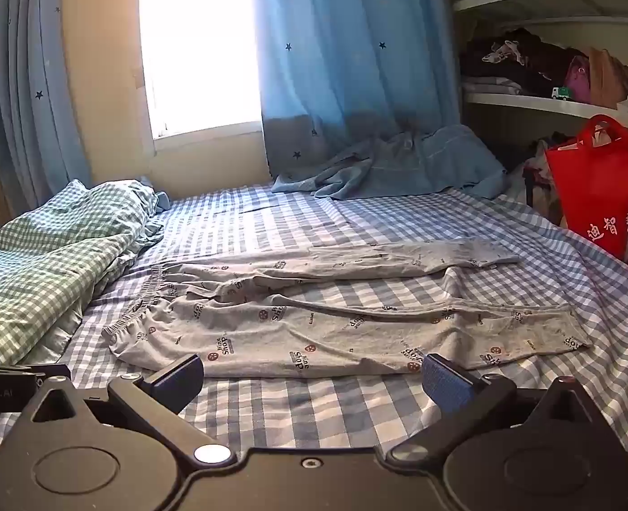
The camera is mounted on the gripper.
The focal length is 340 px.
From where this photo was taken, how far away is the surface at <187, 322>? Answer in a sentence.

I'd estimate 0.567 meters.

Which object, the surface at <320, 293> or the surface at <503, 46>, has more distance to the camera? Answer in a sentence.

The more distant is the surface at <503, 46>.

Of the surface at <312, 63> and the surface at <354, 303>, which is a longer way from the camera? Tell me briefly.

Probably the surface at <312, 63>.

